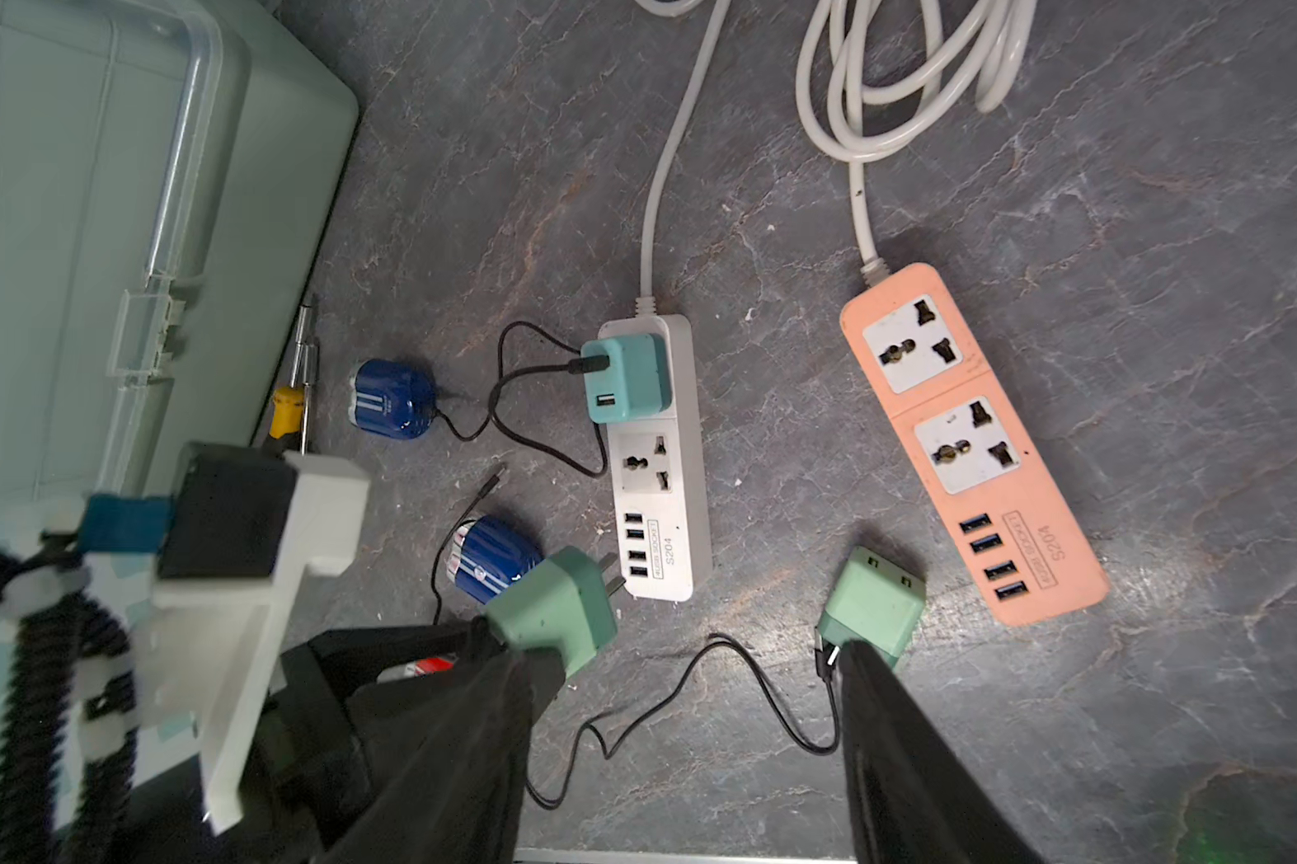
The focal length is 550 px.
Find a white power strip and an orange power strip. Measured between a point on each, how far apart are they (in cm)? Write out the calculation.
White power strip: pixel (655, 447), depth ≈ 32.9 cm
Orange power strip: pixel (1001, 505), depth ≈ 25.2 cm
Offset across the image ≈ 16.2 cm
Depth offset = 32.9 - 25.2 = 7.7 cm
Straight-line distance = √(offset across the image² + depth offset²) = √(16.2² + 7.7²) = 17.9 cm
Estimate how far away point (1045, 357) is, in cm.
26.5
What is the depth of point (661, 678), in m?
0.38
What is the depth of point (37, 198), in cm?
34.3
